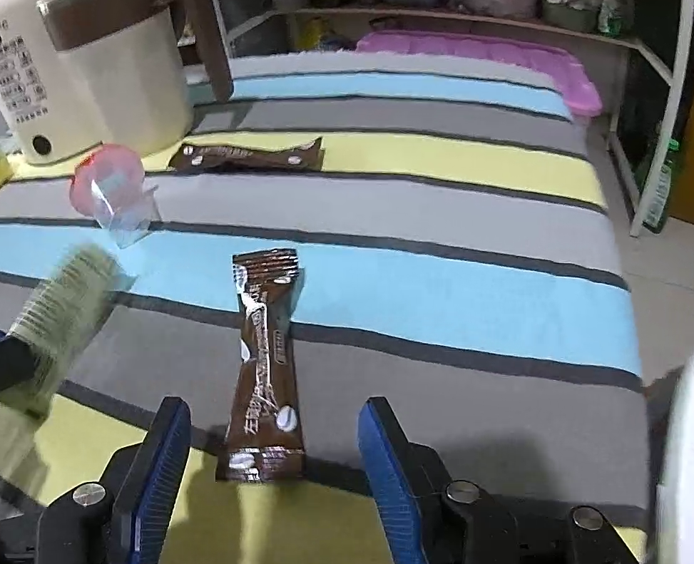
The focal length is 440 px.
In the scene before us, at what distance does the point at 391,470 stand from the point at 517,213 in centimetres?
15.6

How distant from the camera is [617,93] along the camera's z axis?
105.1 cm

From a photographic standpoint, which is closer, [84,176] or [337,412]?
[337,412]

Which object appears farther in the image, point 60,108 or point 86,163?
point 60,108

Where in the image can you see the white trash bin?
(681, 448)

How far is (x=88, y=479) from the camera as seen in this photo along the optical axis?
125 millimetres

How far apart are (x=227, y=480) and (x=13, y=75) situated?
0.339 meters

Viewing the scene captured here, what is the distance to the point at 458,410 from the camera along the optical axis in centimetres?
13.9

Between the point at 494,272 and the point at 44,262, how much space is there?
0.786ft

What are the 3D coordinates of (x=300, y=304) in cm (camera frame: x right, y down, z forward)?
(-1.9, 0.9, 17.5)

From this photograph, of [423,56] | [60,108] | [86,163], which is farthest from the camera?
[423,56]

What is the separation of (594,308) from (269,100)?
0.270m

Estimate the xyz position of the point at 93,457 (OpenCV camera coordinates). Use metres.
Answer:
(-0.090, 0.064, 0.131)

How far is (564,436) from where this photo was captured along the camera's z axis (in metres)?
0.128

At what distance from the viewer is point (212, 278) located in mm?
190

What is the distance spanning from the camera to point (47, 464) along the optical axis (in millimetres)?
128

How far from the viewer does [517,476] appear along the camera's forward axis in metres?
0.122

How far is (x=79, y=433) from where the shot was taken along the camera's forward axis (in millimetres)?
138
